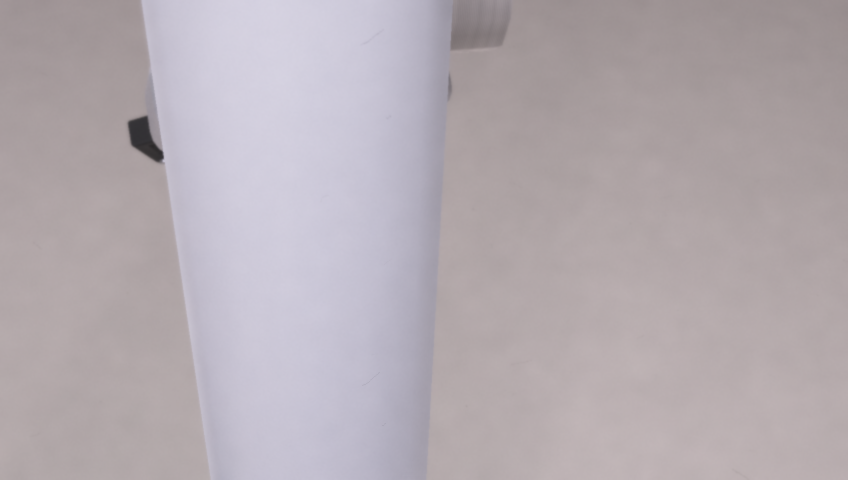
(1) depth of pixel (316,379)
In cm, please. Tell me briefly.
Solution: Depth: 25.5 centimeters.
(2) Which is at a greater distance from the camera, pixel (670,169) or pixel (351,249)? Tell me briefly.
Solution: Pixel (670,169) is the farther one.
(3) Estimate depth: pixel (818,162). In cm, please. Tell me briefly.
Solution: I'd say 118.2 centimeters.
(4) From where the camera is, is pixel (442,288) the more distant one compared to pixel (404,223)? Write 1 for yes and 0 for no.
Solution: 1
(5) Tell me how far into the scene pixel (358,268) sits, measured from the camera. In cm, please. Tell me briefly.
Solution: Roughly 23.6 centimeters from the viewpoint.
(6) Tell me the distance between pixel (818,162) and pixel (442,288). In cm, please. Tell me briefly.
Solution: Straight line: 45.4 centimeters.
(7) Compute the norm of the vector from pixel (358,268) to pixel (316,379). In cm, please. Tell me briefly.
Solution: About 3.3 centimeters.
